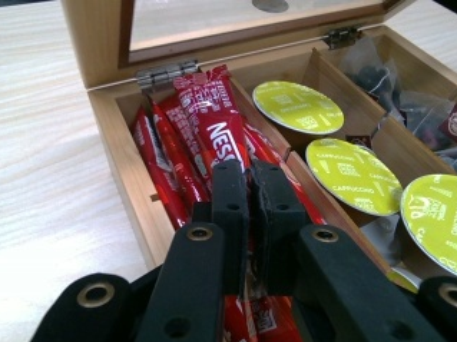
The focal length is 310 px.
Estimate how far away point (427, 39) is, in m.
0.384
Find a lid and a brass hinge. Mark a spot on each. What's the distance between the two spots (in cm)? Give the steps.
Lid: pixel (209, 37), depth ≈ 16.7 cm
Brass hinge: pixel (155, 77), depth ≈ 17.5 cm
Gap across the image ≈ 3.6 cm
Depth gap = 17.5 − 16.7 = 0.8 cm
Total distance = √(gap across the image² + depth gap²) = √(3.6² + 0.8²) = 3.7 cm
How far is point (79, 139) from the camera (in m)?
0.244
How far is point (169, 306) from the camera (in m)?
0.051
